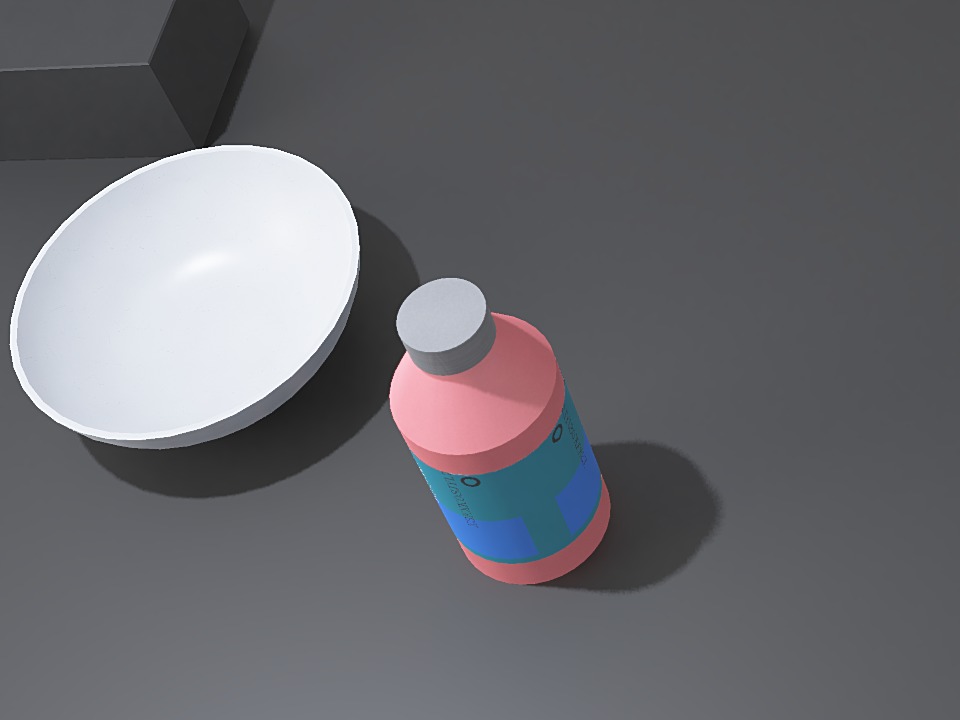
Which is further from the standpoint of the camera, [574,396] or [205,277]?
[205,277]

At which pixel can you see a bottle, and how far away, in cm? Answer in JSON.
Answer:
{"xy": [496, 435], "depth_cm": 62.0}

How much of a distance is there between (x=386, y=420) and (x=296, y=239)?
0.10m

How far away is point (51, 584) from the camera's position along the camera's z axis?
74.7 cm

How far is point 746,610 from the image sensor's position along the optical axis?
65.9cm

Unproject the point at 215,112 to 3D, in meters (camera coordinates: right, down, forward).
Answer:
(-0.123, -0.115, 0.885)

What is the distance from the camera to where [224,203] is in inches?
32.17

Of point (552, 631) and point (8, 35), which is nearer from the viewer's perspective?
point (552, 631)

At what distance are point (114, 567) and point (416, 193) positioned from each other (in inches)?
8.16

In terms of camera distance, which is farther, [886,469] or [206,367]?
[206,367]

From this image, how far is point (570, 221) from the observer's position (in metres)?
0.79

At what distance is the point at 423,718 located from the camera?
66.8cm

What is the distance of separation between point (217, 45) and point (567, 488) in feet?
1.10

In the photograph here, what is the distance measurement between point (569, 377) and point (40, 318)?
225 mm

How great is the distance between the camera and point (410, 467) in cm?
73.4

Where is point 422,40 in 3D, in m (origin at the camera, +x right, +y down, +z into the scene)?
(-0.027, -0.148, 0.878)

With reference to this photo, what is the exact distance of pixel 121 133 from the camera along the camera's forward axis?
34.26 inches

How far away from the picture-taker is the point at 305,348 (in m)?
0.78
